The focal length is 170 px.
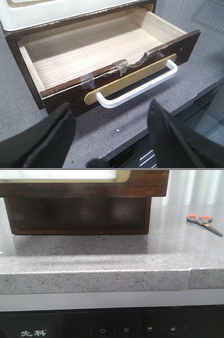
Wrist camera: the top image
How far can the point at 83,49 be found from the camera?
408mm

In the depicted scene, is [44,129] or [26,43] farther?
[26,43]

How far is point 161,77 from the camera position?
29.7 centimetres

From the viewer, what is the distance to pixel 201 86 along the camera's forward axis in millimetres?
475

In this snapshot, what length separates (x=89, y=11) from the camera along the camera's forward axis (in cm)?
35.2

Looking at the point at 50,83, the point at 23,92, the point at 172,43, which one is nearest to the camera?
the point at 172,43

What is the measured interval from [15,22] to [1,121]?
24.8 cm

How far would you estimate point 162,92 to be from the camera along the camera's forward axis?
46.2 centimetres

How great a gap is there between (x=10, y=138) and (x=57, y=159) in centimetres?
2.8

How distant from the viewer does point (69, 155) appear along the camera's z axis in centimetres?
34.8

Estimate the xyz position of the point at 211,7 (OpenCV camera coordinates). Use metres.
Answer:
(0.484, -0.336, 0.846)

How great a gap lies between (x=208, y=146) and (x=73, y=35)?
427 mm

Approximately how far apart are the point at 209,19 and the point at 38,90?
2.553 ft

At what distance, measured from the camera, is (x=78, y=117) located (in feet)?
1.343

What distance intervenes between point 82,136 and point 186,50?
0.286 metres

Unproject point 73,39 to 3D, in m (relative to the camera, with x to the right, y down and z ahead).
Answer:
(-0.097, -0.092, 0.434)

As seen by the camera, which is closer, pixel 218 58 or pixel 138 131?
pixel 138 131

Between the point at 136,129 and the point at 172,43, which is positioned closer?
the point at 172,43

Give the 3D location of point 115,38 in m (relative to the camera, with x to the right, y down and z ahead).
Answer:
(0.008, -0.099, 0.443)

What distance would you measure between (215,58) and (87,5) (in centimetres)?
45.0

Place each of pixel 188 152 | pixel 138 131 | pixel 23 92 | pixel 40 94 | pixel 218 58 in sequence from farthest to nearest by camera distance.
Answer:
pixel 218 58, pixel 23 92, pixel 138 131, pixel 40 94, pixel 188 152

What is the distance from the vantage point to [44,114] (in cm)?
41.7

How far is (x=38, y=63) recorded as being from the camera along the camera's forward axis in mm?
370
